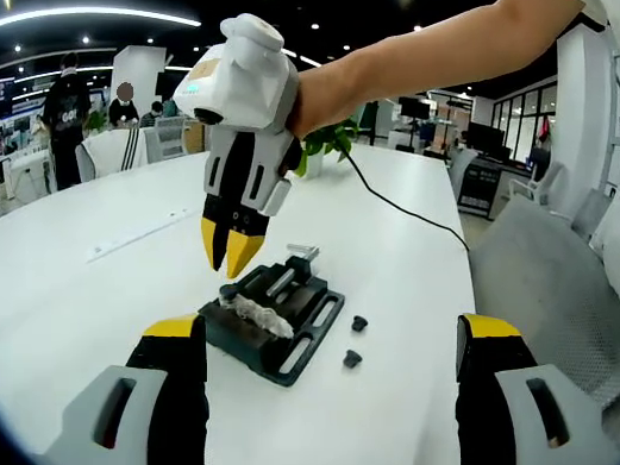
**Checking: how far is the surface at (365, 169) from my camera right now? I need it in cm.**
106.2 cm

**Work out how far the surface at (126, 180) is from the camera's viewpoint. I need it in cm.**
73.0 cm

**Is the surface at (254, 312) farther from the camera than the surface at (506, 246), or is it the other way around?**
The surface at (506, 246)

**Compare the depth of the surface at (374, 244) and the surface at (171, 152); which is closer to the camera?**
The surface at (374, 244)

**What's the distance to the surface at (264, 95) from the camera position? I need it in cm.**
14.7 cm

